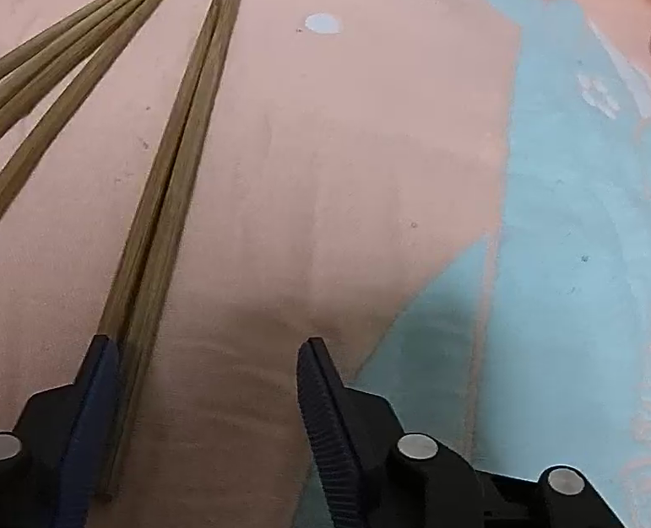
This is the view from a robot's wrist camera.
Let me know the depth of the spot at pixel (x=236, y=18). -> About 23.1 cm.
How much is the distance from the spot at pixel (x=236, y=18) to the spot at pixel (x=217, y=148)? -> About 9.5 cm.
State how much farther from the camera the spot at pixel (x=392, y=24) is than the spot at pixel (x=25, y=501). -> About 19.8 cm.
delta depth the spot at pixel (x=217, y=148) vs the spot at pixel (x=83, y=422)? -> About 9.7 cm.
Does the spot at pixel (x=330, y=91) fall at a range of less than 10 cm from the camera? Yes or no? -> No.
Quick one: depth of the spot at pixel (x=186, y=56)? -> About 20.6 cm.
